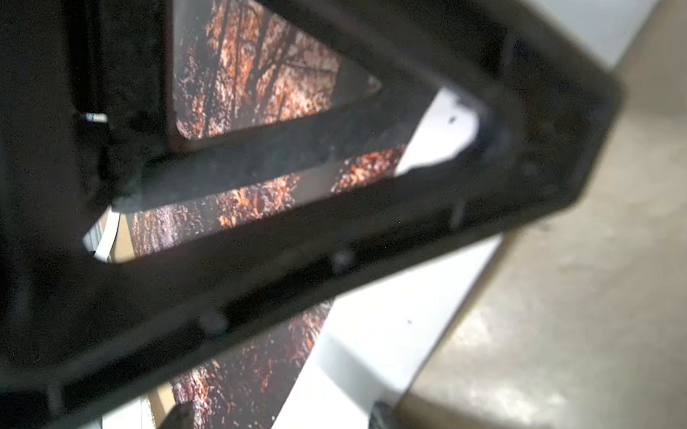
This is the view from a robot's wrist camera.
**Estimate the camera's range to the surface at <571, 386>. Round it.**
3 inches

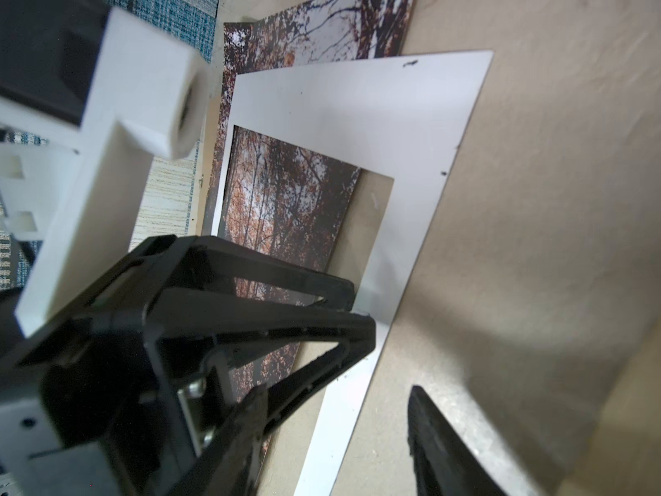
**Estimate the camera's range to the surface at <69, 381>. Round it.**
3 inches

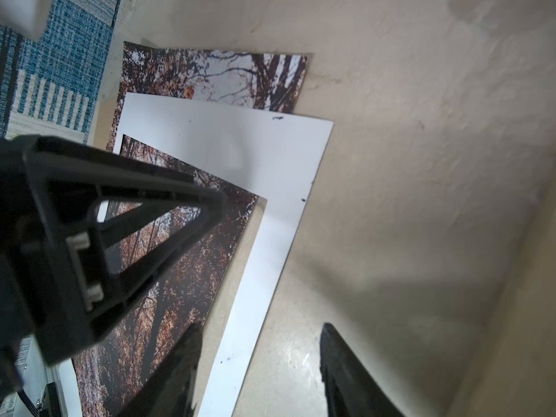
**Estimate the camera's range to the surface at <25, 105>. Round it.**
15 inches

